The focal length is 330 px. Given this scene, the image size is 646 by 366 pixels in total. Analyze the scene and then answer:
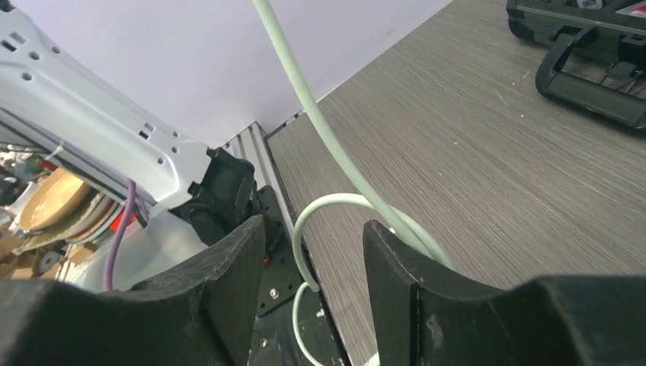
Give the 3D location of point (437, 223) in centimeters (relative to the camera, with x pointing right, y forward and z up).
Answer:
(12.1, 33.7, -3.8)

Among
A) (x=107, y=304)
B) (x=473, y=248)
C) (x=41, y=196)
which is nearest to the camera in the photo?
(x=107, y=304)

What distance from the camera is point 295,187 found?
0.490 metres

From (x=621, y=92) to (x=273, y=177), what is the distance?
42.3cm

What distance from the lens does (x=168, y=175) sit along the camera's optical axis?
1.004ft

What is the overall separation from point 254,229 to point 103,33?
0.560 metres

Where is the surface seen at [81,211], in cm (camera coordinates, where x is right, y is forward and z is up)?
(-47.2, 64.7, -4.9)

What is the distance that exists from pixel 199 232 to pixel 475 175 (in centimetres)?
30.0

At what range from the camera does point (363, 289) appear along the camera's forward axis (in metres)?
0.338

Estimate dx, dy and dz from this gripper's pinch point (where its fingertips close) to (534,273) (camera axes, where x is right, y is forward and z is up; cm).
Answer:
(17.9, 11.7, -5.2)

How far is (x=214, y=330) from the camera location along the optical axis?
0.077 m

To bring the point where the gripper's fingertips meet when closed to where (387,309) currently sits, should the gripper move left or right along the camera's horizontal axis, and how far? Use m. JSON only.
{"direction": "right", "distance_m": 0.023}

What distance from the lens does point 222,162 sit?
351mm

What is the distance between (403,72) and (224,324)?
508 millimetres

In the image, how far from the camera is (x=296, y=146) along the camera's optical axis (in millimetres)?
551

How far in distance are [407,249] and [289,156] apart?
45.4cm

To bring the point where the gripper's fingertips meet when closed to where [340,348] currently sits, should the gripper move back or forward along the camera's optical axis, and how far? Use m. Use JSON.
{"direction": "forward", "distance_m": 0.165}

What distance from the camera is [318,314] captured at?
0.346 metres

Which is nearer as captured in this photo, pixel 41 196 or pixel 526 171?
pixel 526 171

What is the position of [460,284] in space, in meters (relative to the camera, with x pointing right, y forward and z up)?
(0.032, 0.074, -0.022)

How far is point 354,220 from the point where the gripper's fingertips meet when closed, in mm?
251

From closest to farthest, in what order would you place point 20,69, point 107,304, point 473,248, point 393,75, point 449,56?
point 107,304, point 20,69, point 473,248, point 449,56, point 393,75

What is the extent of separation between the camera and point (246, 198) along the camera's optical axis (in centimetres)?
37.2

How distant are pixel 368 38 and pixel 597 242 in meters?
0.532

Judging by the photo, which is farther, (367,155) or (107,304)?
(367,155)

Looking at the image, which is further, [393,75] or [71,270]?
[71,270]

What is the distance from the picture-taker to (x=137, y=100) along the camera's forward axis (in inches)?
23.09
